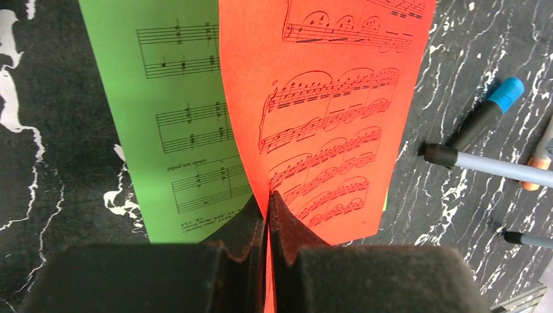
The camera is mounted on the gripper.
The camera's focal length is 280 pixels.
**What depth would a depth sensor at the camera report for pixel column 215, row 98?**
Around 17 cm.

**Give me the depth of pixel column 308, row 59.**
Roughly 16 cm.

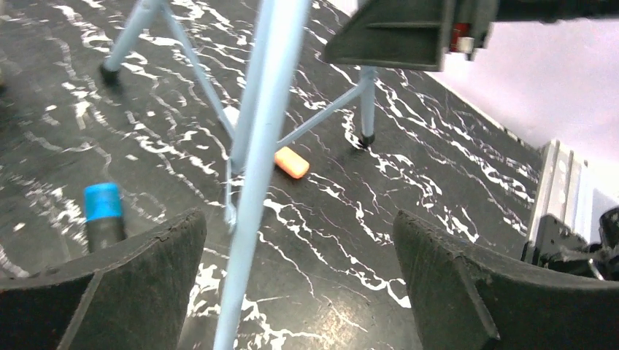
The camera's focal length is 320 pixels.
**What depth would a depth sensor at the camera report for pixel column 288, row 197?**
Around 34 cm.

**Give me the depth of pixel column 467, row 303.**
Roughly 8 cm.

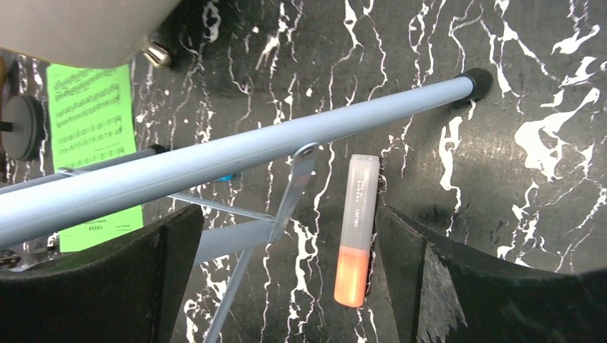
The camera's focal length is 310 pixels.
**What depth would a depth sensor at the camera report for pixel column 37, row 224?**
Around 8 cm.

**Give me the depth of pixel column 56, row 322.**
Roughly 6 cm.

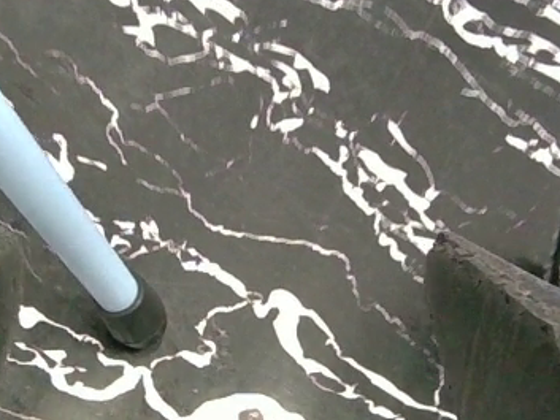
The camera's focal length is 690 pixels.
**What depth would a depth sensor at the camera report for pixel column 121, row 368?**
Around 23 cm.

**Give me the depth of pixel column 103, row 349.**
Roughly 23 cm.

